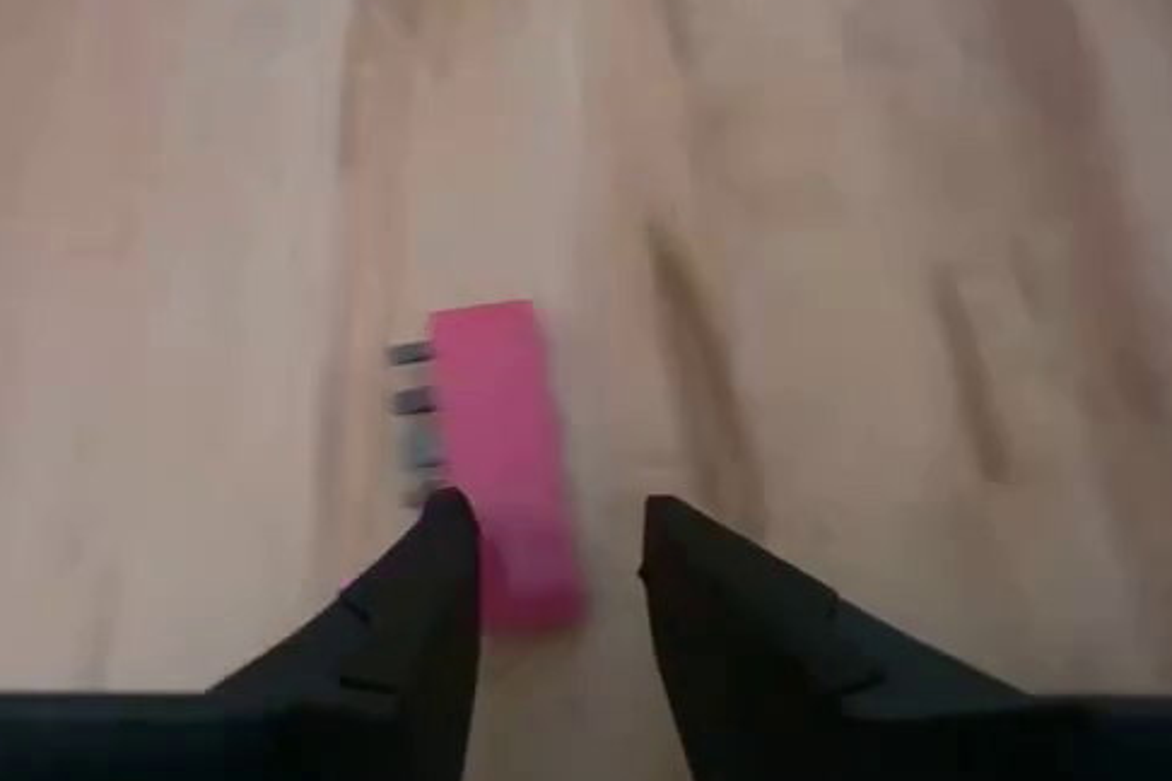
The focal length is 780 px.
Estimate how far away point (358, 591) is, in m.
0.08
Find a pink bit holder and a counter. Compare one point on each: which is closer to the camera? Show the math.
Pink bit holder: at (519, 454), depth ~ 12.1 cm
Counter: at (85, 324), depth ~ 14.2 cm
Comparison: 12.1 < 14.2
Closer to the camera: pink bit holder
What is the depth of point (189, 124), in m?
0.15
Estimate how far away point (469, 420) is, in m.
0.12
